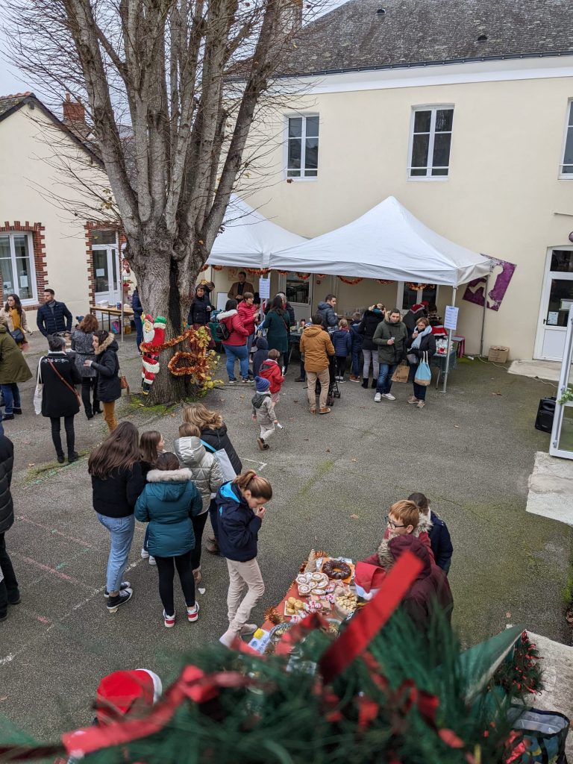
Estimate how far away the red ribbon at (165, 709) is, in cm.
91.3
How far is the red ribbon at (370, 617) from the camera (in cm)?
92.8
